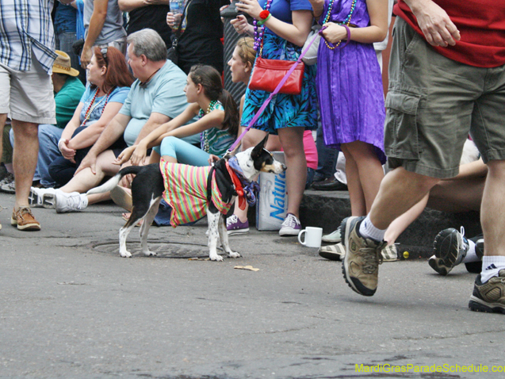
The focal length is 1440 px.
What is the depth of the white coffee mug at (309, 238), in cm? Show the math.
Endpoints: (297, 237), (321, 237)
Actual size ≈ 16.7 cm
Size in the image = 321 - 297 = 24 px
Depth = focal length × actual size / size in the image = 1440 × 16.7 / 24 = 1002.0 cm
